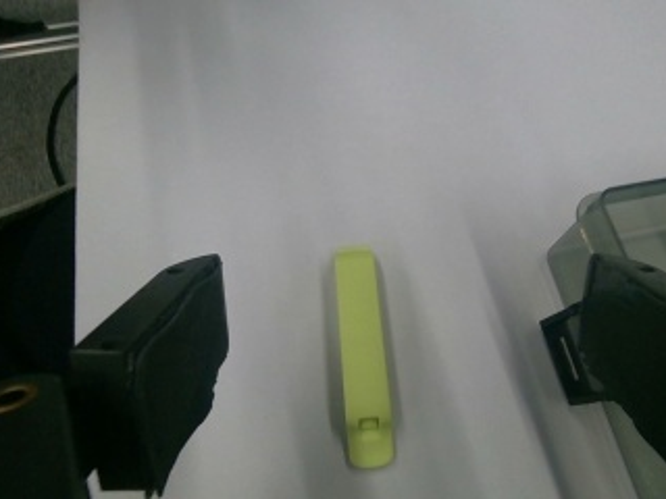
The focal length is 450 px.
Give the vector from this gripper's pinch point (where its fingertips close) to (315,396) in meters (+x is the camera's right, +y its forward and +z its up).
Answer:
(-0.021, 0.028, -0.039)

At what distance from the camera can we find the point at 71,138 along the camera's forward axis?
94.4 cm

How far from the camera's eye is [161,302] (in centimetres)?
7.6

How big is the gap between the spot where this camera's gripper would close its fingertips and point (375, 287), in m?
0.03

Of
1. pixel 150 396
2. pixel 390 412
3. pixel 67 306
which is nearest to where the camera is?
pixel 150 396

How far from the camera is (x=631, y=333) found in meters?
0.08

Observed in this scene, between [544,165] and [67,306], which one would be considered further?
[67,306]

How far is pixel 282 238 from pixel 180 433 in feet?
0.30

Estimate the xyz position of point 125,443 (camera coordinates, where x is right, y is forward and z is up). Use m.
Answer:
(-0.029, 0.065, -0.027)

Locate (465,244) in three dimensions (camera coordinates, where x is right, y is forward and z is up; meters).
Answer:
(0.046, 0.156, 0.002)

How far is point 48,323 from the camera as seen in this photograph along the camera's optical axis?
253 mm

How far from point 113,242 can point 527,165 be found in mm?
153

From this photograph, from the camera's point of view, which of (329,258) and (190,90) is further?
(190,90)

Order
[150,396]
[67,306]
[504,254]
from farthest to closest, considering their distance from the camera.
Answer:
[67,306]
[504,254]
[150,396]

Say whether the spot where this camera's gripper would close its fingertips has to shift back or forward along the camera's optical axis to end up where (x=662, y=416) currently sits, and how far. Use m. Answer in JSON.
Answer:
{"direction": "back", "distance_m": 0.042}

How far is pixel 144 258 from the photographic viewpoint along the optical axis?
0.521 ft

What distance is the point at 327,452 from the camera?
0.13 meters

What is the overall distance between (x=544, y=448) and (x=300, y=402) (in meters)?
0.07

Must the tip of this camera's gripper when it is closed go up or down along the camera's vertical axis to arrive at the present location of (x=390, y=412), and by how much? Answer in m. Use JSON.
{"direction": "down", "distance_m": 0.041}

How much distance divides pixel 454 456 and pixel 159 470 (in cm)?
9.3

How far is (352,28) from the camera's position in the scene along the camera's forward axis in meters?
0.19

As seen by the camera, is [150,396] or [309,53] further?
[309,53]

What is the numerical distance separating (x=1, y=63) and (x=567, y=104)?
1.22 meters

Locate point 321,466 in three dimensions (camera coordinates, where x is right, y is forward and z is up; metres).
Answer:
(-0.003, 0.132, -0.064)

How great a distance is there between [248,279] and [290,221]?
0.083ft

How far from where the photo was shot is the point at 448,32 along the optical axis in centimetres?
19.2

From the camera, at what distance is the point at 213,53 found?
0.628 ft
